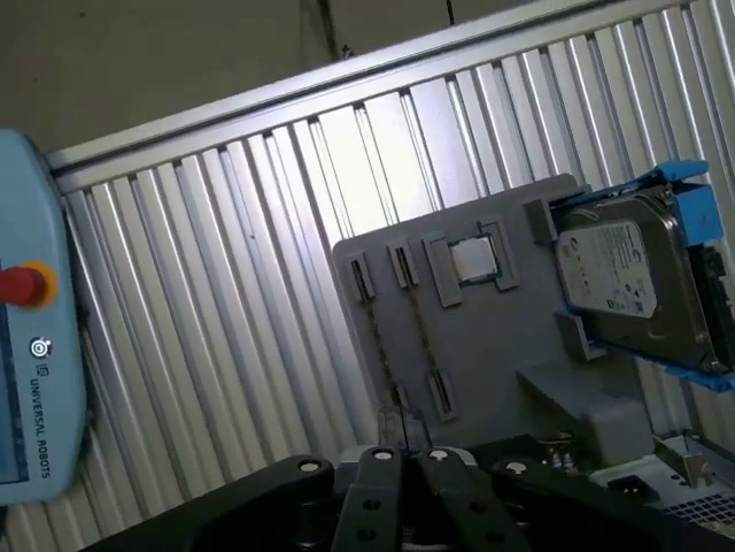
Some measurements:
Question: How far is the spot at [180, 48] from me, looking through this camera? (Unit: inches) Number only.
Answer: 44.8

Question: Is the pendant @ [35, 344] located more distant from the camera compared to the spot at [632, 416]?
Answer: yes

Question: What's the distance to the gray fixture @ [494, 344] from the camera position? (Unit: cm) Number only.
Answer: 37.0

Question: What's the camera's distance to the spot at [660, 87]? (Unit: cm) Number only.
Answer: 36.8

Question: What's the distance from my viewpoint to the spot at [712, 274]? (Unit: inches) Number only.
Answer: 8.7

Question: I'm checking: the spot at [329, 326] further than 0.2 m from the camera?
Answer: yes

